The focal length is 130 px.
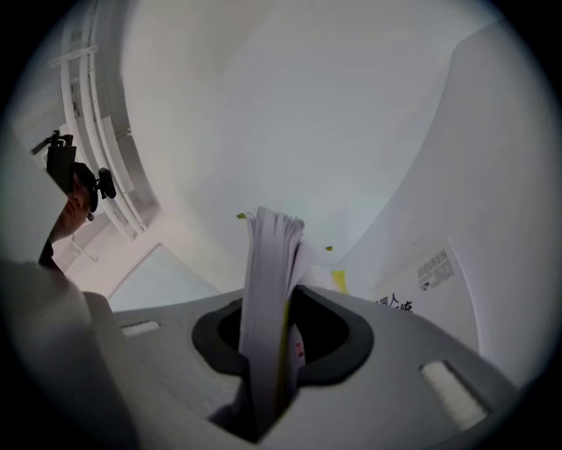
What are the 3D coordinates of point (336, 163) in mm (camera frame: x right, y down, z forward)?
(167, -191, 376)

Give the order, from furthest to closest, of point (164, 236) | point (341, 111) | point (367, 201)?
point (164, 236) → point (367, 201) → point (341, 111)

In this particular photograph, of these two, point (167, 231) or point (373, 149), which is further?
point (167, 231)

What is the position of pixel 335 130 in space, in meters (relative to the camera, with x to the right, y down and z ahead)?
(0.150, -0.267, 0.317)

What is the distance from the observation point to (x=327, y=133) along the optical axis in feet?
1.090

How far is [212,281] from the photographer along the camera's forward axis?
1.054 meters

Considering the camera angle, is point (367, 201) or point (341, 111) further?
point (367, 201)

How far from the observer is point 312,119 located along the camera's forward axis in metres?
0.322

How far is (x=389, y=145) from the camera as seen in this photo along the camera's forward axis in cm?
27.3

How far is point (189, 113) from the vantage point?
43.7 centimetres

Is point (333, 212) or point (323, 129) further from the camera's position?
point (333, 212)

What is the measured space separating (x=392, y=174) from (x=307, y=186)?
0.918 ft

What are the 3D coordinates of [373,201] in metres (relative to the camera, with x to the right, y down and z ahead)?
(0.291, -0.073, 0.376)

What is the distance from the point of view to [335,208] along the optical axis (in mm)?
468

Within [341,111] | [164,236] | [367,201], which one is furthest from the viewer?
[164,236]

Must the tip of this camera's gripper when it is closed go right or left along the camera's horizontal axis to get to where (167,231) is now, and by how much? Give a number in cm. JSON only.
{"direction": "left", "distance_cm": 134.4}

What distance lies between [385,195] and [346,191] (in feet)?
0.406

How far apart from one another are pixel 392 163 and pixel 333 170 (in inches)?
6.94

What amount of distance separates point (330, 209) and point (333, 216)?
3.2cm

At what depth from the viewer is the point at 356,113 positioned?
0.263 meters

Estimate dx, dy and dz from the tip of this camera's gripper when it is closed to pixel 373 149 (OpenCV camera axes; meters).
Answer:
(0.261, -0.262, 0.195)

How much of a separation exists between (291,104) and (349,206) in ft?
1.244

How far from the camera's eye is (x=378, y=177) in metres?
0.330

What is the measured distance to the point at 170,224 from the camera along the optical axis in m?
1.333

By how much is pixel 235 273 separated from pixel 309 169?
1.083 m

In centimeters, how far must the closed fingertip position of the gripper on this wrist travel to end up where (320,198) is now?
42.4
